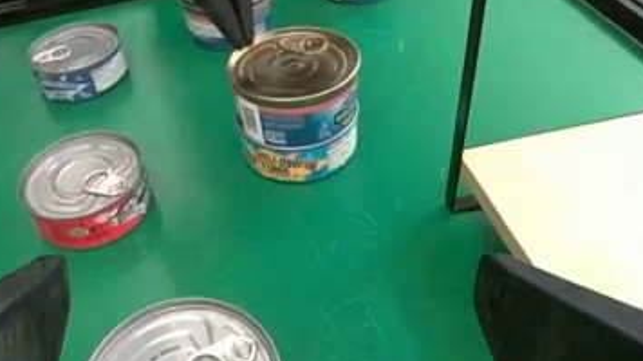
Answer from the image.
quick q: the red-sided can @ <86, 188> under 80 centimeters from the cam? Yes
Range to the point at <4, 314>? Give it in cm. 7.3 centimeters
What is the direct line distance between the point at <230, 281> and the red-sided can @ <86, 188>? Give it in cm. 11.4 centimeters
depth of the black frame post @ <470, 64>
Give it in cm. 30.7 centimeters
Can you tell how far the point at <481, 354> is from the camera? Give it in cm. 31.2 centimeters
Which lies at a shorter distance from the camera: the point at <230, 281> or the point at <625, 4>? The point at <230, 281>
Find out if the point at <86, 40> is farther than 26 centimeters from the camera Yes
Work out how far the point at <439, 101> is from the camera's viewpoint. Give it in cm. 46.8 centimeters
